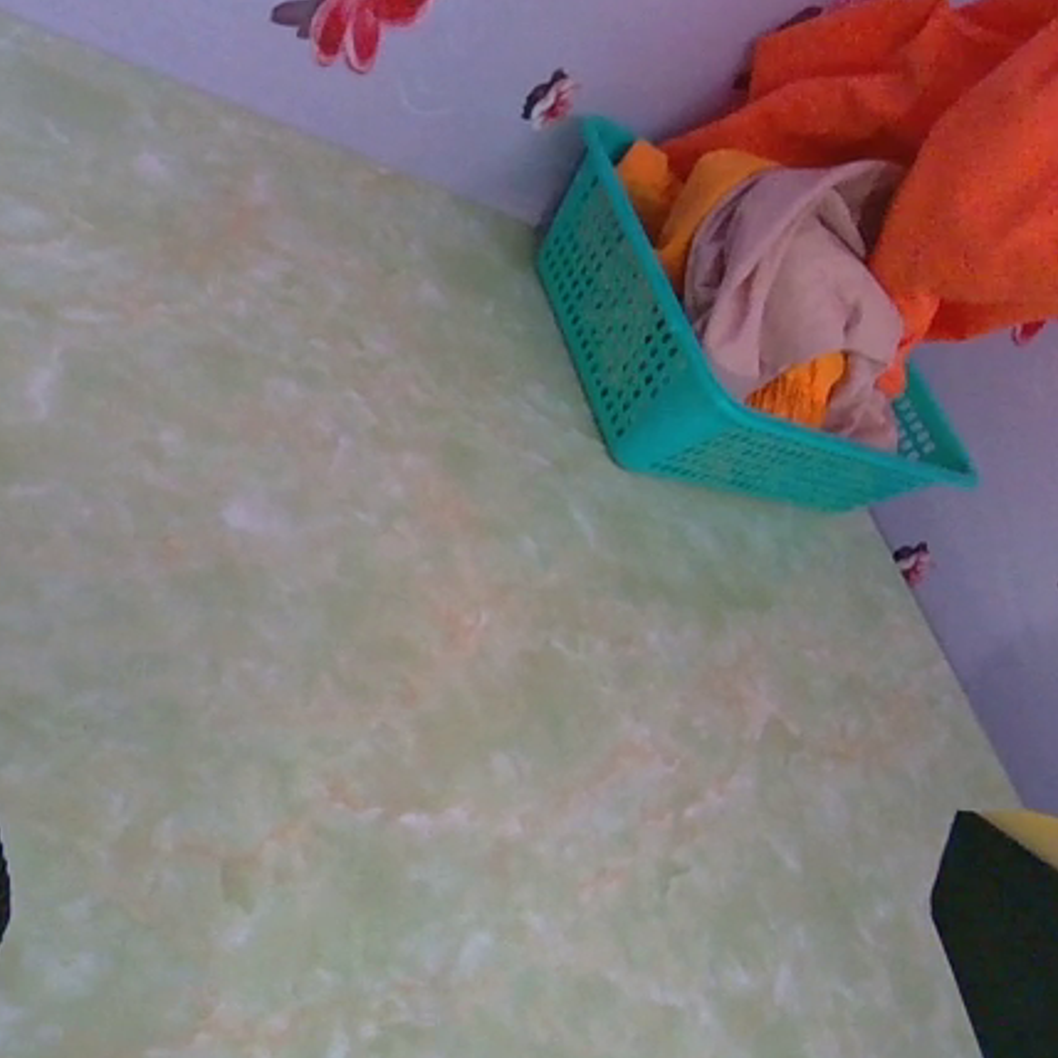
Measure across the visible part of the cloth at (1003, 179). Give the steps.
Physical size ≈ 20.4 cm
Edge pixels: (948, 3), (1046, 317)
Size in pixels = sqrt((1046 - 948)^2 + (317 - 3)^2) = 329 px
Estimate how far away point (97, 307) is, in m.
0.445
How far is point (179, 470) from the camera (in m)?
0.423
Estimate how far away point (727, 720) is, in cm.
56.5
